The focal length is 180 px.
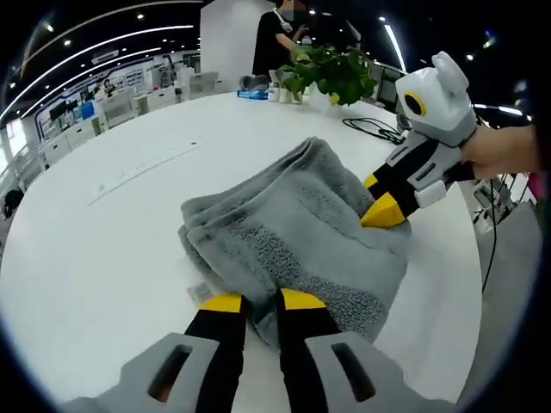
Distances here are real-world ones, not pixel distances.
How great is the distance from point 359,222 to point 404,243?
0.166 feet

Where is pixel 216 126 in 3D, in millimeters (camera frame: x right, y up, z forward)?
(-133, 209, 411)

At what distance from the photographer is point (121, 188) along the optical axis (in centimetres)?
21.8

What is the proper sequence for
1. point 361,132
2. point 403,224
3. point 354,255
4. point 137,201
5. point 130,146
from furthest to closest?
point 361,132 > point 130,146 > point 137,201 > point 403,224 > point 354,255

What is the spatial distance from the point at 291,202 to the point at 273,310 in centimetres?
8.7

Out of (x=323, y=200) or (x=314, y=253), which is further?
(x=323, y=200)

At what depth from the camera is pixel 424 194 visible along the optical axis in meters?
0.119

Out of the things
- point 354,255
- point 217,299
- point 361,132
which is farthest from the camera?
point 361,132

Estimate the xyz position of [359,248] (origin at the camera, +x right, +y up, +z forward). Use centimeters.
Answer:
(7.2, -3.1, 13.3)

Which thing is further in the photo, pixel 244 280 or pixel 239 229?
pixel 239 229

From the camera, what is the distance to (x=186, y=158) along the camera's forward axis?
28.3 cm

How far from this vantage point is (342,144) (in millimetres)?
375

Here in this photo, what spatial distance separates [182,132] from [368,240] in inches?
17.31

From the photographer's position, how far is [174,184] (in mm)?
229

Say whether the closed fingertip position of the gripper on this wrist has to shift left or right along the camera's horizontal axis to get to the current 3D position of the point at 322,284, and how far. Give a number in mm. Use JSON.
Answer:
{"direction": "right", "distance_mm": 37}

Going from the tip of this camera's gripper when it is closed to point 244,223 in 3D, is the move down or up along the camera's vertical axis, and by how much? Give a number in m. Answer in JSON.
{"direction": "up", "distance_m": 0.040}

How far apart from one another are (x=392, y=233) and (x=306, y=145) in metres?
0.126

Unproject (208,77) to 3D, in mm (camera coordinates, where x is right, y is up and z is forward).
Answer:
(-876, 1904, 2010)

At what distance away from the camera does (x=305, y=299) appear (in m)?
0.094

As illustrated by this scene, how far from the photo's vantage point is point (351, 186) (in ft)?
0.575

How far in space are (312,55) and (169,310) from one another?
2.478ft

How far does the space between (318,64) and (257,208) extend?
1.983 feet

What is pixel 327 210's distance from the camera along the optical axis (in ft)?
0.508

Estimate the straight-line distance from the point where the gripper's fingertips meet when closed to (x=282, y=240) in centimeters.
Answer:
3.1

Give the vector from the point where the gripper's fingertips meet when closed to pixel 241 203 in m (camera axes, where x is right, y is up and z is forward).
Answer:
(-0.020, 0.055, 0.018)

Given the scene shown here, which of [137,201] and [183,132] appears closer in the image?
[137,201]

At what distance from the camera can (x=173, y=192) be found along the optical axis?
21.7 cm
